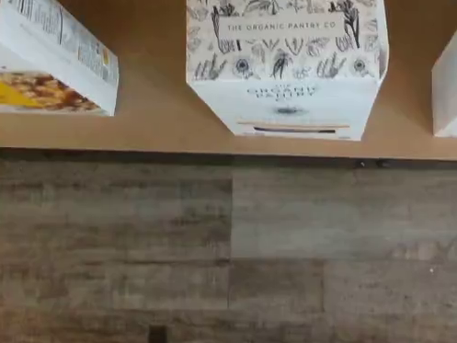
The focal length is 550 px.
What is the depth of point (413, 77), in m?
0.52
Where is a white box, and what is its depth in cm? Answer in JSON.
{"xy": [287, 60], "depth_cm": 33.6}
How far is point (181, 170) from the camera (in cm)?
59.2
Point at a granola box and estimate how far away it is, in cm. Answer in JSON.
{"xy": [54, 69], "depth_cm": 40.5}
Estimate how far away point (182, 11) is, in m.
0.54
